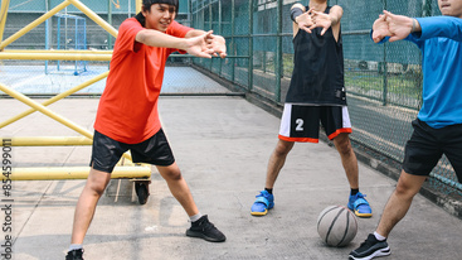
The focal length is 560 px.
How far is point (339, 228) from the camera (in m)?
3.584
